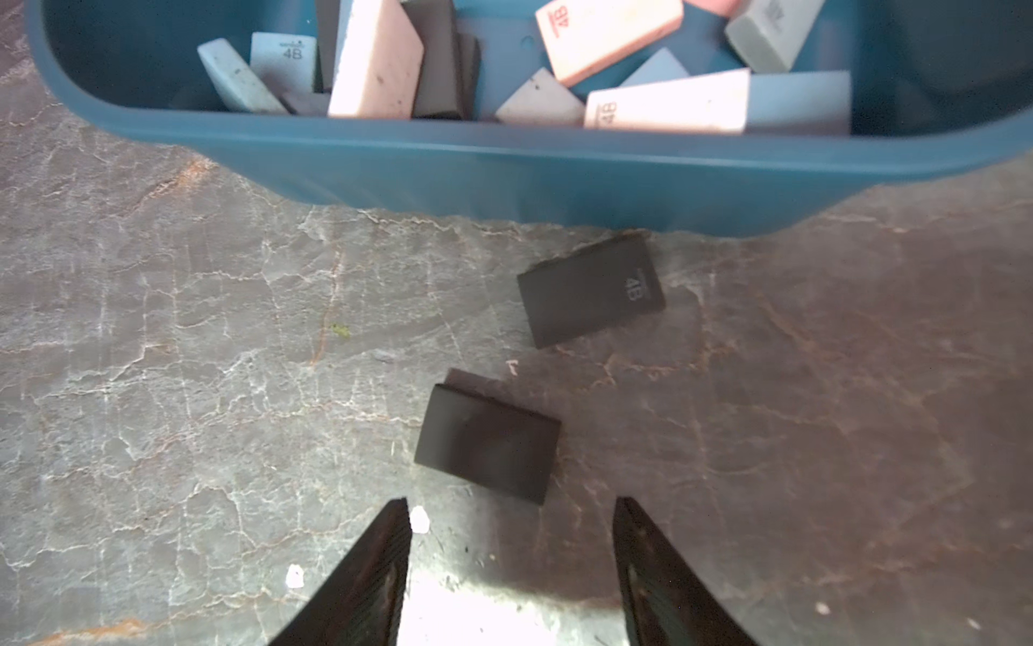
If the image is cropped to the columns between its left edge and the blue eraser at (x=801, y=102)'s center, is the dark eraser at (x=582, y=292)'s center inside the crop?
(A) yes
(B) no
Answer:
A
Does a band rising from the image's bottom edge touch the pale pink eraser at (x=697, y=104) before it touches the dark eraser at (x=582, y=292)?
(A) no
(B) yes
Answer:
A
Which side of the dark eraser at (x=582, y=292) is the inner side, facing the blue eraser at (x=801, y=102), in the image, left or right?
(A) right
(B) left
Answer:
A
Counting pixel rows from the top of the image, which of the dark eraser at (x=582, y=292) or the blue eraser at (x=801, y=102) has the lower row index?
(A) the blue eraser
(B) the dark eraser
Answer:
A
